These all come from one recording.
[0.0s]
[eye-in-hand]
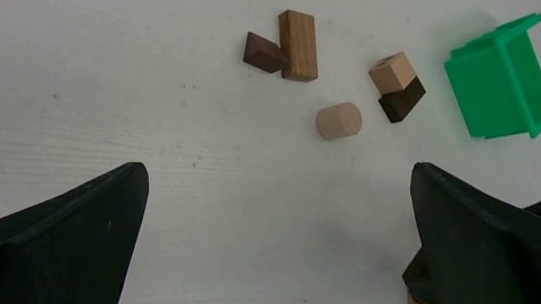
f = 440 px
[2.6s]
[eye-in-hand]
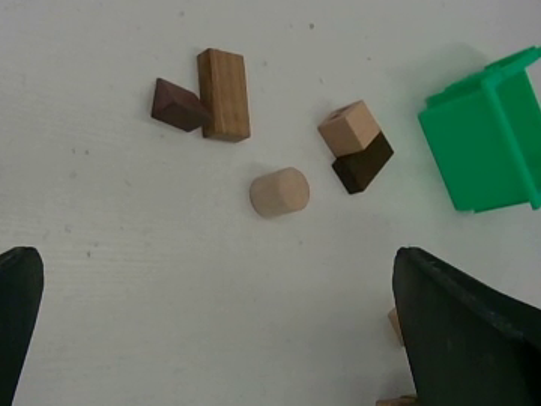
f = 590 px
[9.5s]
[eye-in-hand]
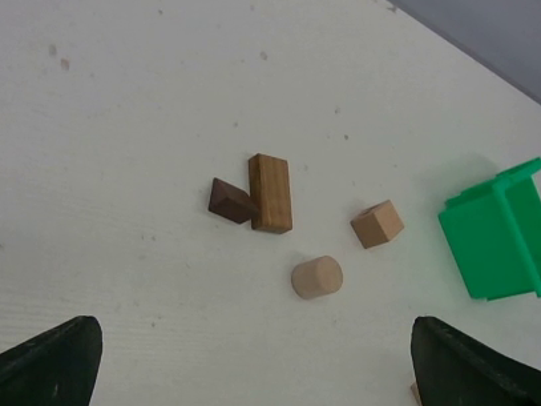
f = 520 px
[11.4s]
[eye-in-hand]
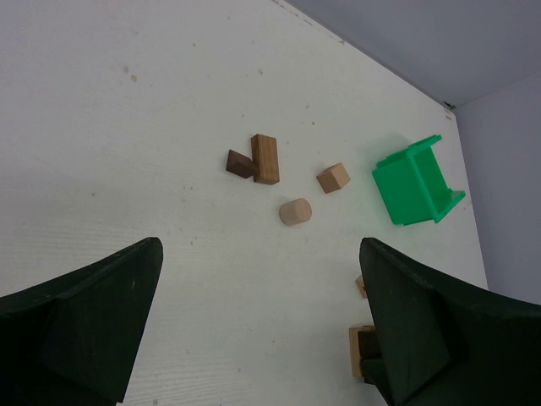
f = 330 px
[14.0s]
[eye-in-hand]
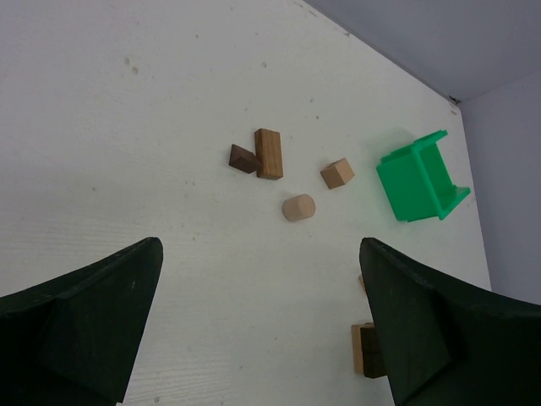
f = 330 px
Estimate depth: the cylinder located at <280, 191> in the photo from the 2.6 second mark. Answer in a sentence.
Along the camera's viewing axis, the cylinder located at <280, 191> in the photo from the 2.6 second mark is 0.382 m out.
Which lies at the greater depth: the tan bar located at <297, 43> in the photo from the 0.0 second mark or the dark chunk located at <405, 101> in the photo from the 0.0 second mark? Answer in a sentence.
Of the tan bar located at <297, 43> in the photo from the 0.0 second mark and the dark chunk located at <405, 101> in the photo from the 0.0 second mark, the camera is farther from the dark chunk.
